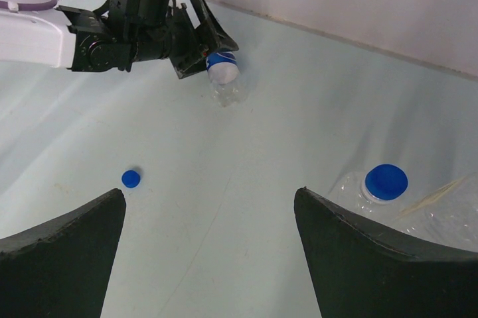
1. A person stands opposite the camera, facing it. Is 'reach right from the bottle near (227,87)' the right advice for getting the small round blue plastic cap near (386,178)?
no
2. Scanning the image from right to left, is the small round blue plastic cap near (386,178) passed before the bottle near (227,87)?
yes
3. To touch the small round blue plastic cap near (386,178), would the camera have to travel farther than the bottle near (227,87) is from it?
no
